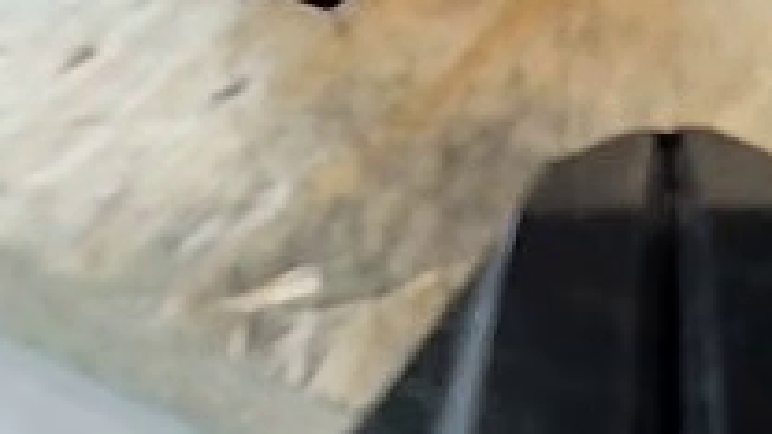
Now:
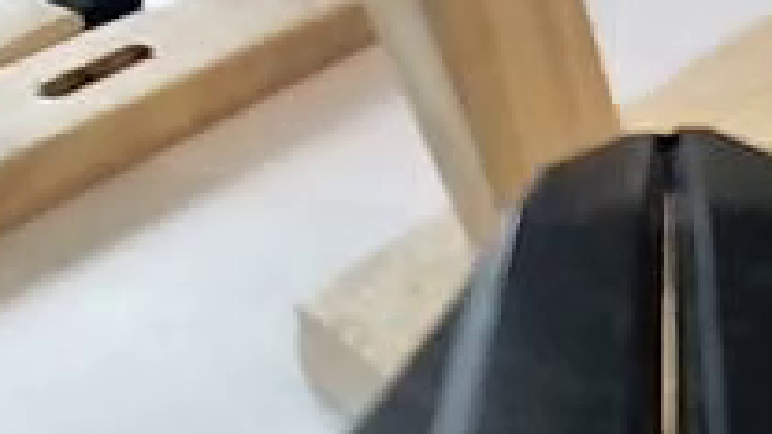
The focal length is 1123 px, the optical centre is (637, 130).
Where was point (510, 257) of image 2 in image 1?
on the gripper
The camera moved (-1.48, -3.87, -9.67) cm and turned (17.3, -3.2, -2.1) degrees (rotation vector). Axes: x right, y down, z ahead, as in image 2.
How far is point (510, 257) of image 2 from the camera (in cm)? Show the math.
In image 1: it moves with the camera, so can't triangulate
Estimated depth: about 7.7 cm
